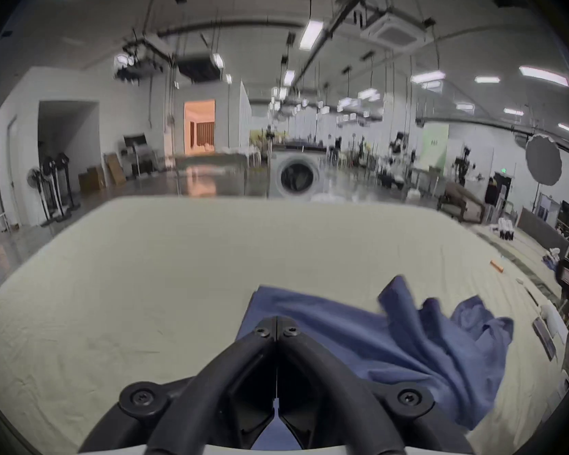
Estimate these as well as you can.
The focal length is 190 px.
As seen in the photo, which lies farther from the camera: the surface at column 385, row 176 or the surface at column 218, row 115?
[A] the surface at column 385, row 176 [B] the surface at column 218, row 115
B
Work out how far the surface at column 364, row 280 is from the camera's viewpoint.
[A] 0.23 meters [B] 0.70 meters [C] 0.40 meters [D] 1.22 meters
C
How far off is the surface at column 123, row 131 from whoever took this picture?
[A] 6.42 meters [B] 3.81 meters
B
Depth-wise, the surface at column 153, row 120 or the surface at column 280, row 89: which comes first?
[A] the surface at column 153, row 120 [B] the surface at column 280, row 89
A
